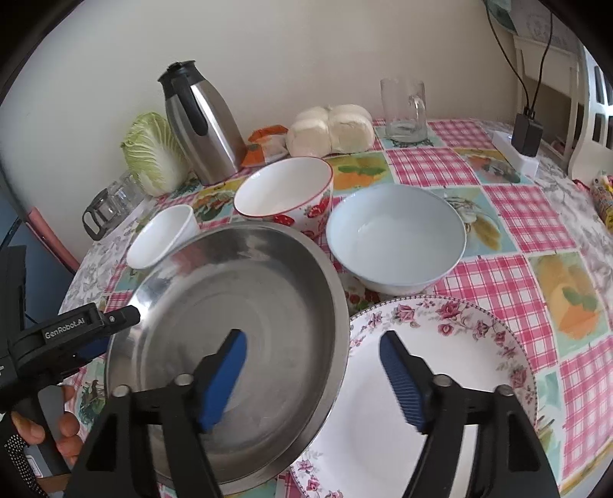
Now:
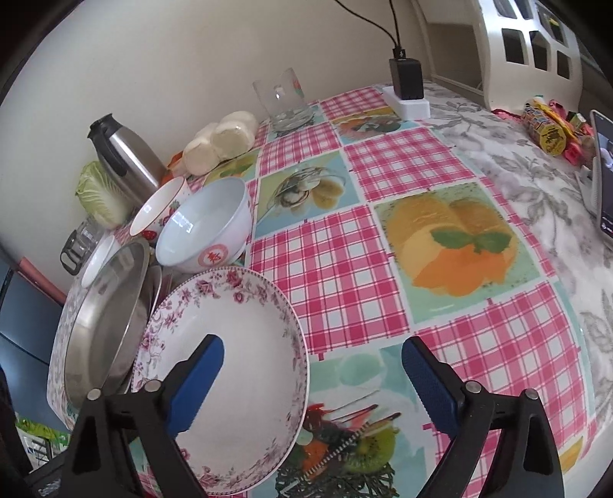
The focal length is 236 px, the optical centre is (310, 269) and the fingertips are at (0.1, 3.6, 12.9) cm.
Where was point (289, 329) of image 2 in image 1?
[510, 363]
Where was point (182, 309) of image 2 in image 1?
[363, 336]
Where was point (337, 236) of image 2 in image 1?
[510, 280]
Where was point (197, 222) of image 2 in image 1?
[363, 224]
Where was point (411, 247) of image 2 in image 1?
[554, 300]
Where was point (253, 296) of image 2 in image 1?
[466, 330]
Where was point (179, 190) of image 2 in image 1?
[331, 178]
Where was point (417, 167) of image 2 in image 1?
[543, 228]
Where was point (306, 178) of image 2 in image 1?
[460, 208]
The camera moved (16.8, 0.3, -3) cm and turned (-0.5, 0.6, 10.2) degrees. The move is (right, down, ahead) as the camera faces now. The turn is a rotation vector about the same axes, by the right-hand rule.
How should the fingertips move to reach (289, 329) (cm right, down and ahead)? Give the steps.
Same point in image 1: (510, 363)
Lens distortion: too large to triangulate
Estimated depth ≈ 14.8 cm
Right of the camera = (x − centre x) × depth ÷ focal length = (289 − 310) × 14.8 ÷ 236 = -1.3 cm
Down from the camera = (y − centre y) × depth ÷ focal length = (329 − 269) × 14.8 ÷ 236 = 3.8 cm
From the fingertips = (right, down, depth) − fingertips = (-1.3, 3.8, 14.8) − (0.1, 3.6, 12.9) = (-1.4, 0.2, 1.9) cm
Between the fingers? no
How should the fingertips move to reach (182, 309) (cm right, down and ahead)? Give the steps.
Same point in image 1: (363, 336)
Lens distortion: too large to triangulate
Estimated depth ≈ 19.8 cm
Right of the camera ≈ -12.2 cm
Down from the camera ≈ 3.8 cm
From the fingertips = (right, down, depth) − fingertips = (-12.2, 3.8, 19.8) − (0.1, 3.6, 12.9) = (-12.3, 0.2, 6.9) cm
Between the fingers? no
